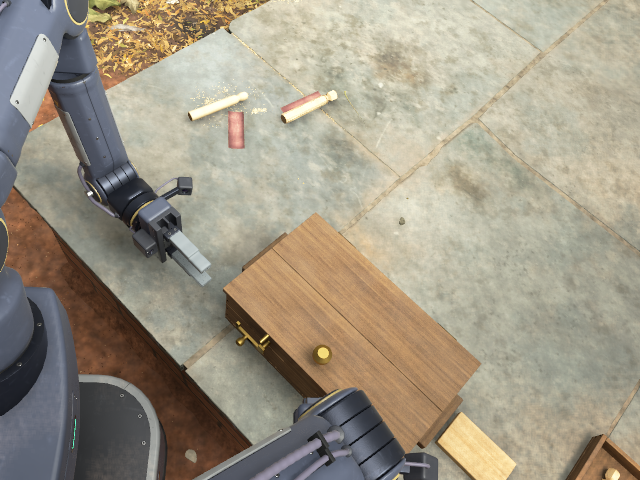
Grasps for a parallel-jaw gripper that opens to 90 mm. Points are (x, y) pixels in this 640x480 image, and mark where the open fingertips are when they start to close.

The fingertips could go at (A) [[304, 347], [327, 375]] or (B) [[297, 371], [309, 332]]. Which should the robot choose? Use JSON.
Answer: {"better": "A", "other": "slips"}

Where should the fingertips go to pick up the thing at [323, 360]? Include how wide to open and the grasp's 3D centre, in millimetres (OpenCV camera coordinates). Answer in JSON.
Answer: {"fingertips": [[305, 350], [334, 367]], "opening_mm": 48, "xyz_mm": [0, 173, 821]}

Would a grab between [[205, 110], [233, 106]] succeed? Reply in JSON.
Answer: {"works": false, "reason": "too_narrow"}

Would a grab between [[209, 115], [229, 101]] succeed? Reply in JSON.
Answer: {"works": false, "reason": "too_narrow"}

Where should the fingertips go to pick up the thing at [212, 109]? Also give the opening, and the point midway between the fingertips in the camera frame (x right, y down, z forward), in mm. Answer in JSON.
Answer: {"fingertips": [[214, 98], [224, 118]], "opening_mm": 56, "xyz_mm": [-214, -279, 1194]}

